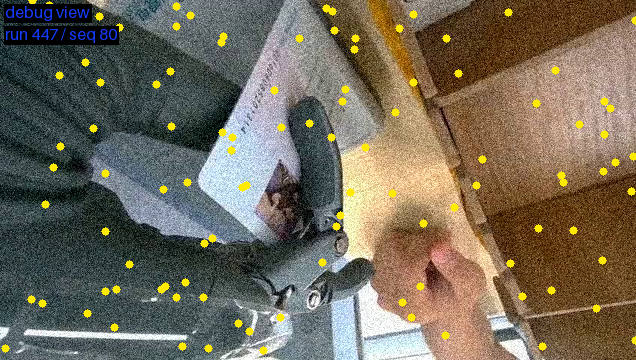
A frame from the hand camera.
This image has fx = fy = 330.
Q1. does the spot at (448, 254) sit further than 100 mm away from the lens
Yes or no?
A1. yes

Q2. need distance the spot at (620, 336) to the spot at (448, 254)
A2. They're about 119 mm apart.

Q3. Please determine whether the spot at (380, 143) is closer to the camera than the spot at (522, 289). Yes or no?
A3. no

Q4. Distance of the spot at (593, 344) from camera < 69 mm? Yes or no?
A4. no

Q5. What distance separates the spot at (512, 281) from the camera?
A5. Estimated at 133 mm.

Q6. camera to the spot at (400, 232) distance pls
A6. Estimated at 316 mm.

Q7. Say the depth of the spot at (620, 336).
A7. Estimated at 139 mm.

